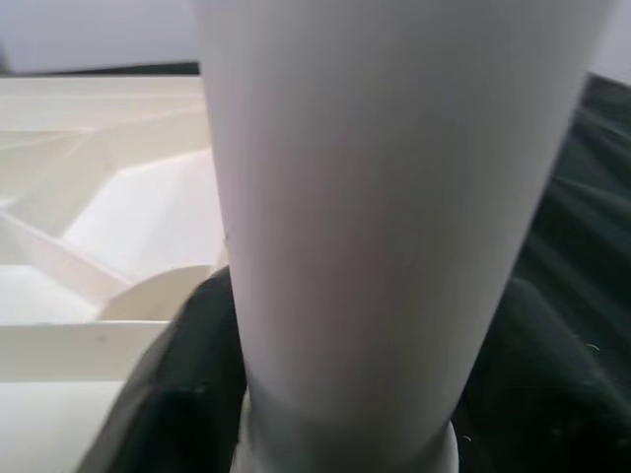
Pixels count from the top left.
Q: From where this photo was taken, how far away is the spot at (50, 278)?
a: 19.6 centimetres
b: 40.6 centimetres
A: a
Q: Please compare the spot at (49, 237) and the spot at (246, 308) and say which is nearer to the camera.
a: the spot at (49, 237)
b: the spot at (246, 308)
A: b
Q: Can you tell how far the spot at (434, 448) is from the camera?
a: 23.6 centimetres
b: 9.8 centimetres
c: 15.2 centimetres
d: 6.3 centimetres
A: d
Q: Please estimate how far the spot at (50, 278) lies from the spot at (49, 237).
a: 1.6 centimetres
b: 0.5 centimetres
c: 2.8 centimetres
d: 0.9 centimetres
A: c
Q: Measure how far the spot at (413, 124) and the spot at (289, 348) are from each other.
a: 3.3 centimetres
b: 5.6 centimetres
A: a
